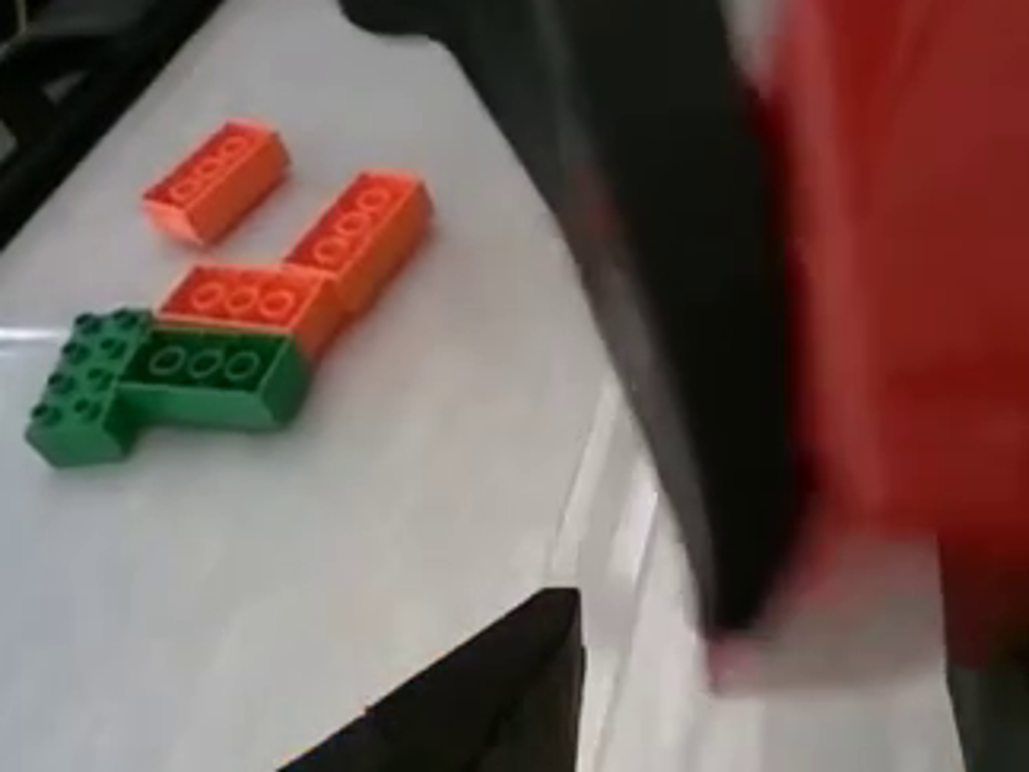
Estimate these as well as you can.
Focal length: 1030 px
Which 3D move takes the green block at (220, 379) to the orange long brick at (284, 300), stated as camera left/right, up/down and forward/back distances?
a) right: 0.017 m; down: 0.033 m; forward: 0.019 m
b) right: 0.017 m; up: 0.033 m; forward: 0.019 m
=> b) right: 0.017 m; up: 0.033 m; forward: 0.019 m
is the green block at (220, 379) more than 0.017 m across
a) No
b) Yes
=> b) Yes
